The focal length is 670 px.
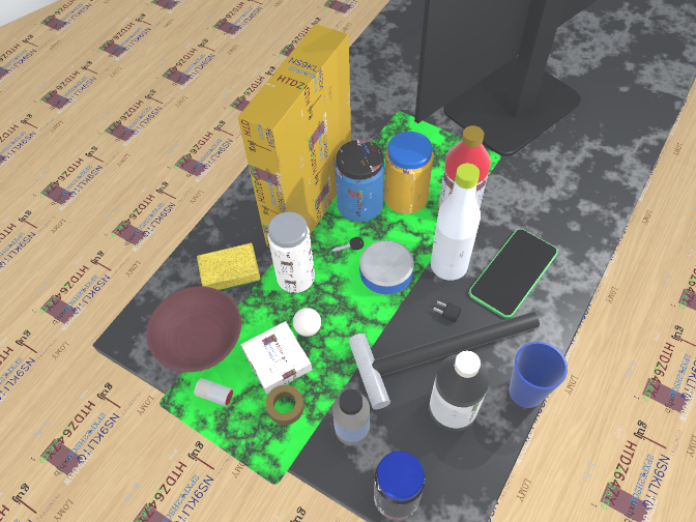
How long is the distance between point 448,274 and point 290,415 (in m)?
0.331

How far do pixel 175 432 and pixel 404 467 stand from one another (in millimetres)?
1234

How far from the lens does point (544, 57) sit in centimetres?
114.9

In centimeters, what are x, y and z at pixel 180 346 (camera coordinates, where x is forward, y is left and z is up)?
(100.6, 25.5, -13.0)

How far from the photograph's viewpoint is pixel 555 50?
134.3 centimetres

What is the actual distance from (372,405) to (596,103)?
0.735 meters

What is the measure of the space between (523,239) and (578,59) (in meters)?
0.463

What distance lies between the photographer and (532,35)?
1.084 metres

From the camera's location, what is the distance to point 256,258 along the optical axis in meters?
1.094

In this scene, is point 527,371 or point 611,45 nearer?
point 527,371

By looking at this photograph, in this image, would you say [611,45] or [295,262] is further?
[611,45]

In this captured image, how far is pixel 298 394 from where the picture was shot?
3.105 ft

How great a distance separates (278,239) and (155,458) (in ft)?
3.767

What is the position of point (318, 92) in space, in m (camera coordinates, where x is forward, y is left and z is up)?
(0.916, 0.041, 0.232)

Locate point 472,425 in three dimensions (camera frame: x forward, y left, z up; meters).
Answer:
(0.939, -0.175, -0.230)

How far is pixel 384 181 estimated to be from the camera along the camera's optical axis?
110.8cm

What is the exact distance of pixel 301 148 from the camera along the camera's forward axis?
3.087ft

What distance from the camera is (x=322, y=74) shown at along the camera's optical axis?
2.966ft

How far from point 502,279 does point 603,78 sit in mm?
516

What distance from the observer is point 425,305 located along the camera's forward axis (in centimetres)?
104.1

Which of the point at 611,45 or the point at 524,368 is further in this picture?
the point at 611,45
